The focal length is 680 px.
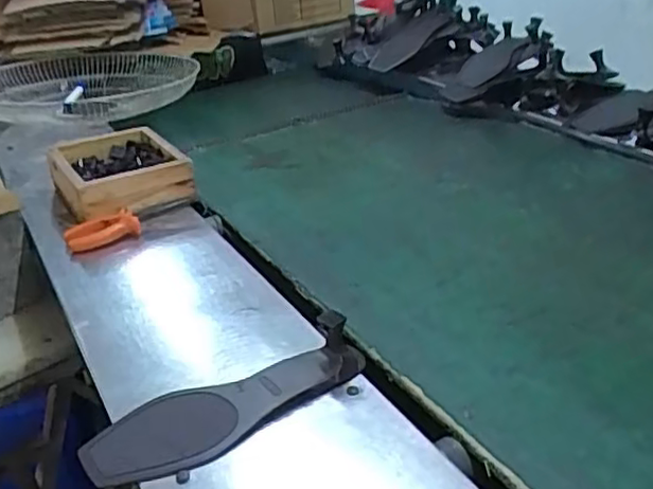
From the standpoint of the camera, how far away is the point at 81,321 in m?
0.698

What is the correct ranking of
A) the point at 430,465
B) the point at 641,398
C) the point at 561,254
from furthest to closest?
1. the point at 561,254
2. the point at 641,398
3. the point at 430,465

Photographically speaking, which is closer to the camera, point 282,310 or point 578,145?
point 282,310

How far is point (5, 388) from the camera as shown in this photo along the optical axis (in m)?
0.841

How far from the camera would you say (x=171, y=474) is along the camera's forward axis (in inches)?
19.46

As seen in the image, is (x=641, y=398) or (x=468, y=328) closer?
(x=641, y=398)

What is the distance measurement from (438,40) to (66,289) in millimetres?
1006

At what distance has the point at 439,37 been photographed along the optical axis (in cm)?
145.3

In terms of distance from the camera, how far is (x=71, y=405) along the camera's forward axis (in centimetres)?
116.5

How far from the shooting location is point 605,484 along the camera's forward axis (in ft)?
1.587

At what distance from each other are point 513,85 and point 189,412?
35.84 inches

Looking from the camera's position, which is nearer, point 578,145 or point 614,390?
point 614,390

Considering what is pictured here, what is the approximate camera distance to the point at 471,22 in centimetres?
146.0

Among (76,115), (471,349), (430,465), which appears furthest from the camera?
(76,115)

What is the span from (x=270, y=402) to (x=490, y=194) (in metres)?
0.514

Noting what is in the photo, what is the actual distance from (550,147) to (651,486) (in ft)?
2.215

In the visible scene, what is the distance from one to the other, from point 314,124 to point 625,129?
562 millimetres

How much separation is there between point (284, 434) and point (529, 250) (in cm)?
40.0

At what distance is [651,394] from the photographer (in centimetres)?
56.3

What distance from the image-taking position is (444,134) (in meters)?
1.125

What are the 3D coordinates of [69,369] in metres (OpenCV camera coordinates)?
(-0.330, 0.161, 0.872)

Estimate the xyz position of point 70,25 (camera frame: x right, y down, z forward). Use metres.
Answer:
(-0.667, -0.571, 1.761)

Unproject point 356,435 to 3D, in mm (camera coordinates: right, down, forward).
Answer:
(23, 144, 514)
